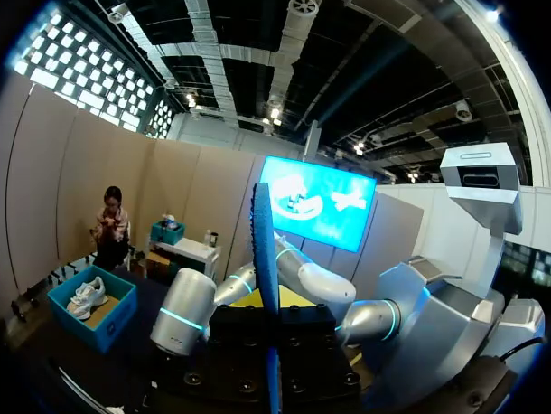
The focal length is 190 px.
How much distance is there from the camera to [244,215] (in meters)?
2.237

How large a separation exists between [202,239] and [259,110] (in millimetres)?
5641

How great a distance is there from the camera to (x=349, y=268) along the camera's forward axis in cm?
221.3

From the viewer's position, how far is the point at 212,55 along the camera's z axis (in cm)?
334.1

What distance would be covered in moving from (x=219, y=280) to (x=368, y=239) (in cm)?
197.0

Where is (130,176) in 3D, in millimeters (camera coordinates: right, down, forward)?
(-2044, -448, 2108)

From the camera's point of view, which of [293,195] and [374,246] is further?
[374,246]

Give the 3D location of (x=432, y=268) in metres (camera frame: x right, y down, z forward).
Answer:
(0.417, 0.157, 0.360)

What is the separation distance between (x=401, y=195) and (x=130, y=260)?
452.1cm

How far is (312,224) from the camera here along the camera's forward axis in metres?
1.655

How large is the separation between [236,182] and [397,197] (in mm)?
2874

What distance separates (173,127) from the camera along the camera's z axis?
6959 mm

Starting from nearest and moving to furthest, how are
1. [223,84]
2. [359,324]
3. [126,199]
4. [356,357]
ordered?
[359,324], [356,357], [126,199], [223,84]

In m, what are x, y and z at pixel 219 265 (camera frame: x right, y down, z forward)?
(-0.705, 0.736, 2.274)

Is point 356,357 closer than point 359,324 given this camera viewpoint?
No

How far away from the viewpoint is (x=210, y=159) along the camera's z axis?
2.281m

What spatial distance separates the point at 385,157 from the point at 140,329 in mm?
7833

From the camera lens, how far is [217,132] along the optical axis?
7.298 meters

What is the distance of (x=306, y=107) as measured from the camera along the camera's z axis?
5751mm

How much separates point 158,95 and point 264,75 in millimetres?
4108

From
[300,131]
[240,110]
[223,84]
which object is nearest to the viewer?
[223,84]

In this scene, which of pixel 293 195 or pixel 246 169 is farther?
pixel 246 169

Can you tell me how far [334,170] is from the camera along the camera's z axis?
1.577m
